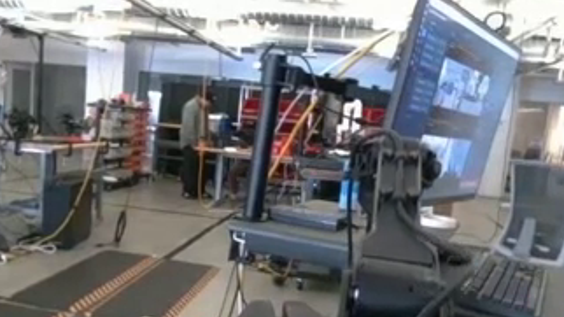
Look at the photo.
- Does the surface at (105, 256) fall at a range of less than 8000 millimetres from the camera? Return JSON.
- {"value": true}
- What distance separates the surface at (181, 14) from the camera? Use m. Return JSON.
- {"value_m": 6.109}
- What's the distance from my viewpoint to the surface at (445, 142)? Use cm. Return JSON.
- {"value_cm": 133.3}
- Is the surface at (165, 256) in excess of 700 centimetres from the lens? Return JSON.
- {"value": false}
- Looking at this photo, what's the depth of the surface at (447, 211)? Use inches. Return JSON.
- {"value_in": 71.2}
